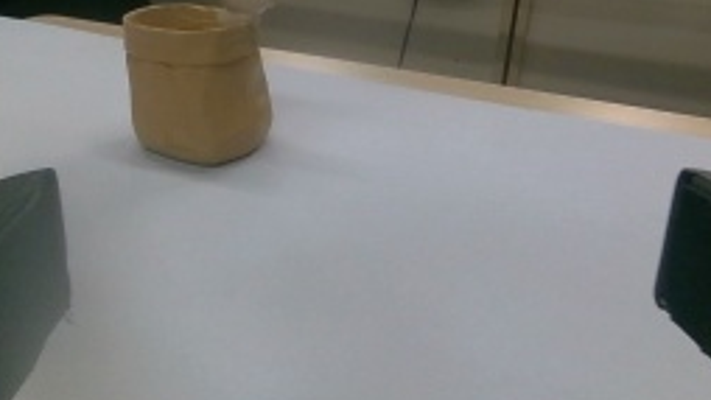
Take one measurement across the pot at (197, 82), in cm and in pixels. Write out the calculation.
True size ≈ 7.6 cm
Edge pixels: (127, 67), (261, 67)
Size in pixels = 261 - 127 = 134 px
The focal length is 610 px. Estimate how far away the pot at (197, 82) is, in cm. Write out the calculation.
Depth = focal length × true size / size in pixels = 610 × 7.6 / 134 = 34.6 cm
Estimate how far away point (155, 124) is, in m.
0.348
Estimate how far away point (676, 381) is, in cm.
20.7
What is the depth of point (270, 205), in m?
0.308
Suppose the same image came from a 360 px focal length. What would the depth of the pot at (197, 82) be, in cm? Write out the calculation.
Depth = focal length × true size / size in pixels = 360 × 7.6 / 134 = 20.4 cm
